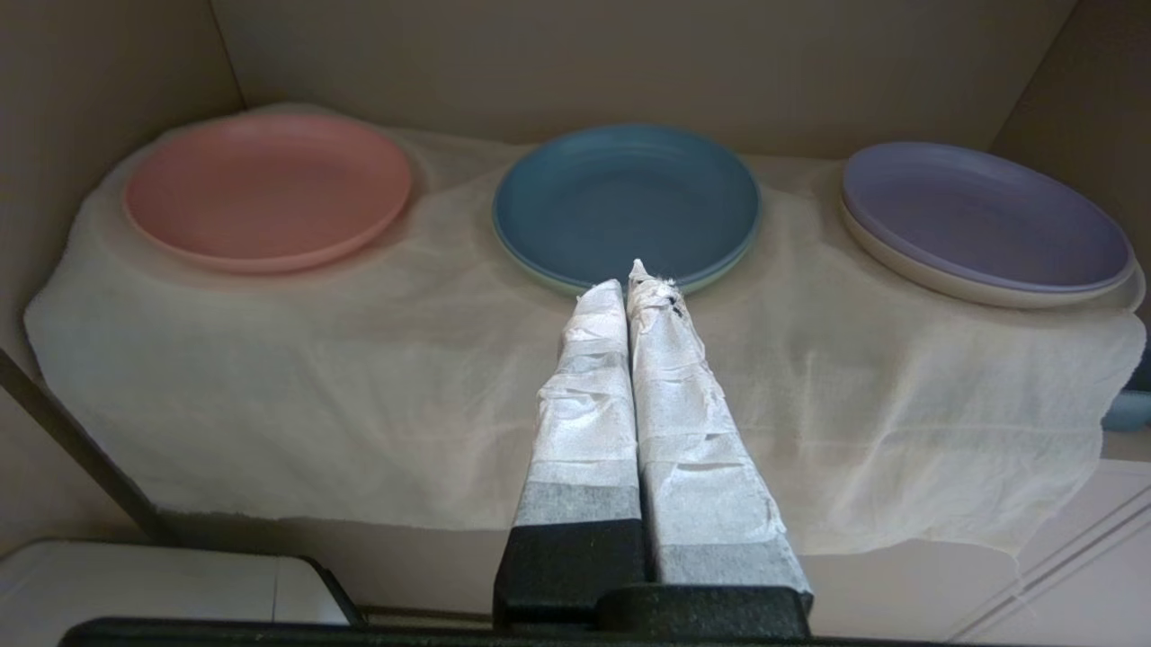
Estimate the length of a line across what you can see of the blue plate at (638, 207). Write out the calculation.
Physical span ≈ 18.4 cm
Edge pixels: (493, 209), (761, 207)
Span in pixels = √((761 − 493)² + (209 − 207)²) = 268 px
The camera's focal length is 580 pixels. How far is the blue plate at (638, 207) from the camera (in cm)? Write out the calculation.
Distance from the camera = focal length × physical span ÷ span in pixels = 580 × 18.4 ÷ 268 = 39.8 cm
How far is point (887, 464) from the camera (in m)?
0.379
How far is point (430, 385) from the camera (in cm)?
35.6
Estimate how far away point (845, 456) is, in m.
0.373
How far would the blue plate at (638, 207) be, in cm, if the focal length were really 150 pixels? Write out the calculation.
Distance from the camera = focal length × physical span ÷ span in pixels = 150 × 18.4 ÷ 268 = 10.3 cm
